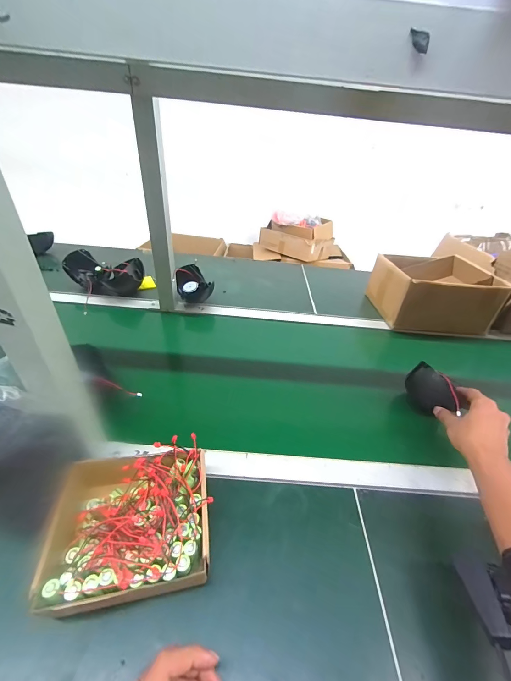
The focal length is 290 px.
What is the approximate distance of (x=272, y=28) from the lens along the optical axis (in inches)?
7.16

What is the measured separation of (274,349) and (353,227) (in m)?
1.795

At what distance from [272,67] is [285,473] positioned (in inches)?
17.92

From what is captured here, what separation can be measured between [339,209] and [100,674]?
255.4 cm

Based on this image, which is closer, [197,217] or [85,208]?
[85,208]

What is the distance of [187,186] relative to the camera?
2.105m

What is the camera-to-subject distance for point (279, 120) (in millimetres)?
1993

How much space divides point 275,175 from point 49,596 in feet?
8.178

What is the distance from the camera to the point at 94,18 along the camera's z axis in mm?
181

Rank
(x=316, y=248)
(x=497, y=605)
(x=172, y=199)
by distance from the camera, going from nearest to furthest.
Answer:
(x=497, y=605)
(x=316, y=248)
(x=172, y=199)

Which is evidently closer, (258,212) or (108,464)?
(108,464)

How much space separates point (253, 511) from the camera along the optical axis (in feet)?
1.253

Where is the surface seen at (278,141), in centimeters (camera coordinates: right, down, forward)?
(16.8, -143.8, 206.4)

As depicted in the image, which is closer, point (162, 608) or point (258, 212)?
point (162, 608)

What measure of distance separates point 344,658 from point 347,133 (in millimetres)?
2516

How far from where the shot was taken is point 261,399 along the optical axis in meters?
0.900

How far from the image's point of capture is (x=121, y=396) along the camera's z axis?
0.707 m

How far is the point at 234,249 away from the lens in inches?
85.70

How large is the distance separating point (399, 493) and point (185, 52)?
1.736 ft

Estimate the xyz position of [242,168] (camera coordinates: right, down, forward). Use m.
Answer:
(-0.096, -1.302, 2.162)

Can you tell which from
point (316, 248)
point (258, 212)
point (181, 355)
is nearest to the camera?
point (181, 355)

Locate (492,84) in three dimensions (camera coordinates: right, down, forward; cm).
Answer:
(16.3, -17.6, 19.6)

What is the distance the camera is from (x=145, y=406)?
766 mm
